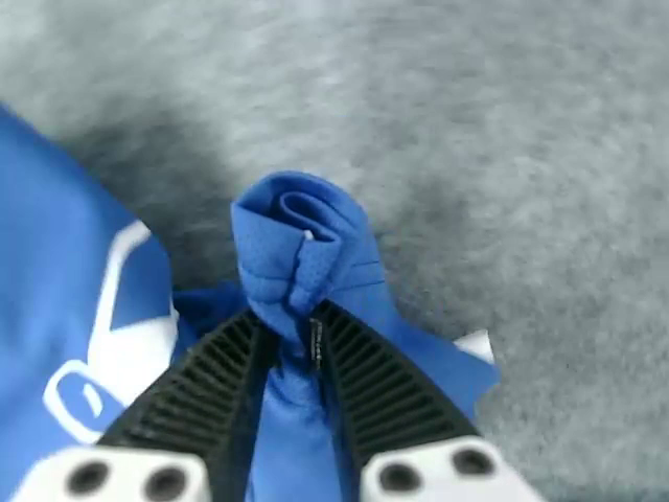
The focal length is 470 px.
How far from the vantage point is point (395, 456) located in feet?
0.251

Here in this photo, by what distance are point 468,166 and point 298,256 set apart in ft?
0.250

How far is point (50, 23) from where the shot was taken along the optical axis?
15.0 cm

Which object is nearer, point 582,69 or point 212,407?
point 212,407

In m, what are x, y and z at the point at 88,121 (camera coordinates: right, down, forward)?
(-0.081, -0.041, 0.160)

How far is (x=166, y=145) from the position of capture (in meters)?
0.162

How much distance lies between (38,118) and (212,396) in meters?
0.124

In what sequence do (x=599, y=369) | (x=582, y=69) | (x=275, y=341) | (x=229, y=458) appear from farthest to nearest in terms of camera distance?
(x=599, y=369)
(x=582, y=69)
(x=275, y=341)
(x=229, y=458)

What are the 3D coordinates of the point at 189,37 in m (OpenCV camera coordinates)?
(-0.044, -0.065, 0.149)

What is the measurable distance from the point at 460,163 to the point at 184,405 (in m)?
0.115

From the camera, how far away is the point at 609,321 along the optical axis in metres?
0.178

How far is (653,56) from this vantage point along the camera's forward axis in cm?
14.6

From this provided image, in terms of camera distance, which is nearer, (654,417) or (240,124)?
(240,124)

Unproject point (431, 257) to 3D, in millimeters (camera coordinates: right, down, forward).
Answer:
(37, 5, 172)

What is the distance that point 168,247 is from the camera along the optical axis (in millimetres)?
175

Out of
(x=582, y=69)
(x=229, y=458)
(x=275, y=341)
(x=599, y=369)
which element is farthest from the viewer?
(x=599, y=369)

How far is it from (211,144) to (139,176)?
0.029 m

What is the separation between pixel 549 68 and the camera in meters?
0.148

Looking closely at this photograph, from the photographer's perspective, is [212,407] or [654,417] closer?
[212,407]

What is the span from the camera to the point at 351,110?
0.508ft

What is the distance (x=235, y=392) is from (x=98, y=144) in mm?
111

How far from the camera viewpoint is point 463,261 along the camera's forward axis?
6.76 inches

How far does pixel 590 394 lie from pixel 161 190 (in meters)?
0.182
